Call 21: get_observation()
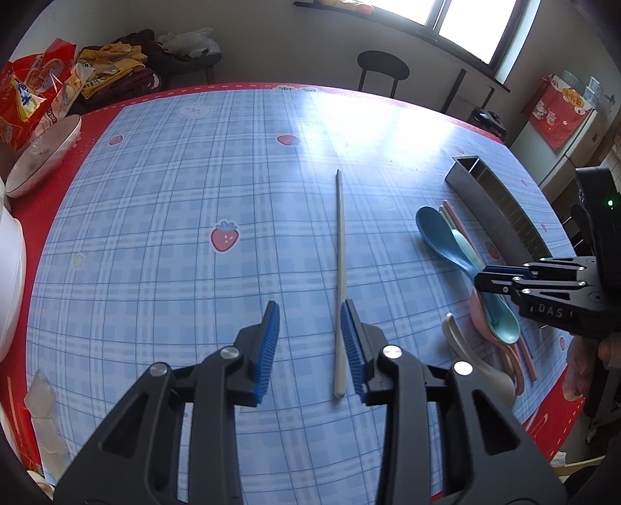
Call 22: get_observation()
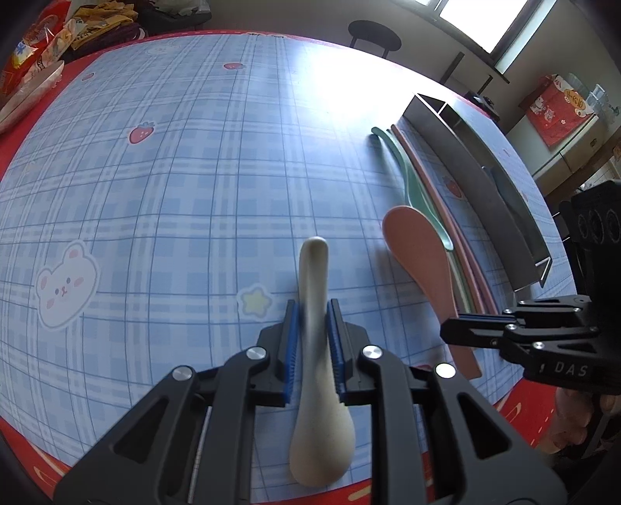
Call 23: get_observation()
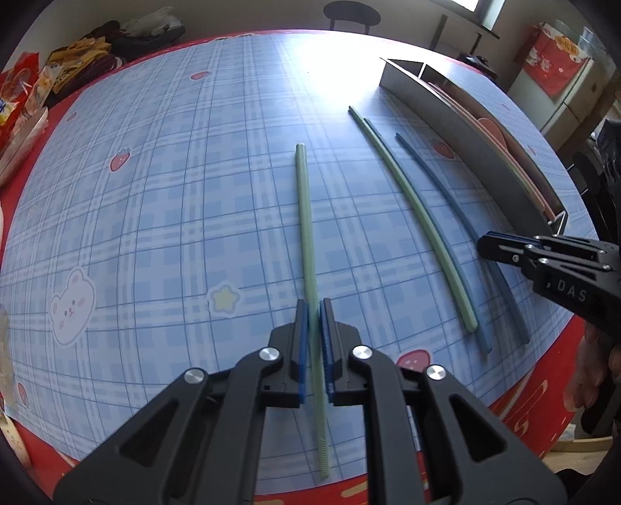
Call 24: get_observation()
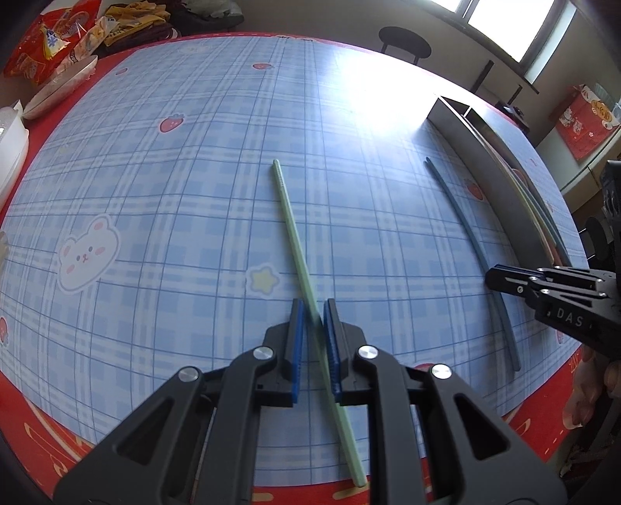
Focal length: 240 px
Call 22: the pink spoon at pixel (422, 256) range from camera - 6 inches
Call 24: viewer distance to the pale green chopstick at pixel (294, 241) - 6 inches
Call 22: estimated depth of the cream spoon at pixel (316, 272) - 5 inches
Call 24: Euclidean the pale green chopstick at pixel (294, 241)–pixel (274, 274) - 1 inch
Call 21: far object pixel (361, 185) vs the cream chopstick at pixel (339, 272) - pixel (361, 185)
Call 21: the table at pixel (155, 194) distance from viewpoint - 8 inches
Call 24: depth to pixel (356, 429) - 4 inches
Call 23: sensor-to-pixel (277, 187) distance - 6 inches
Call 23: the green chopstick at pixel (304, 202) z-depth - 6 inches
